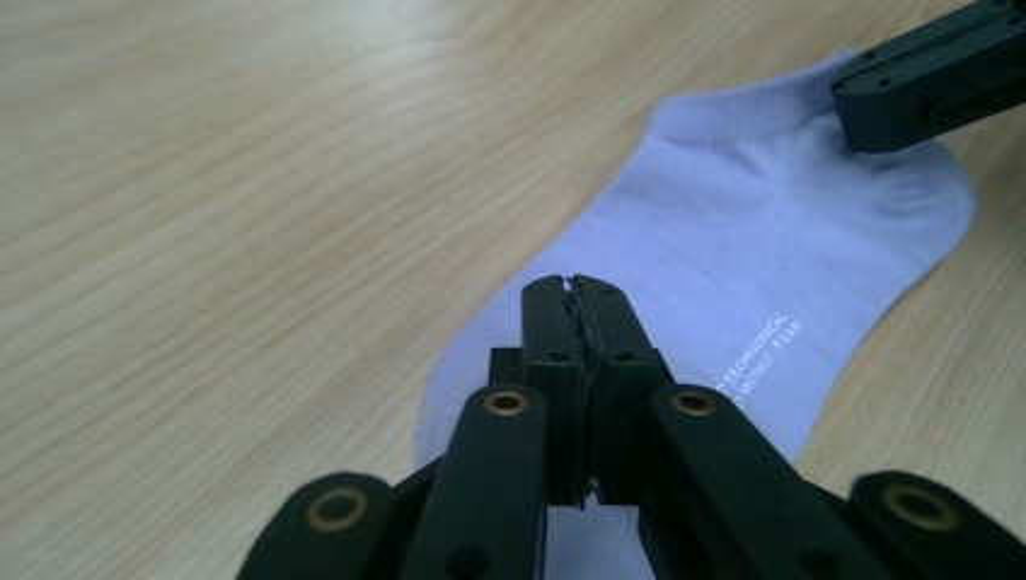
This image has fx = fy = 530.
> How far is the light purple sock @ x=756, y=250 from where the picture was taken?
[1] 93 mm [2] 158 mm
2
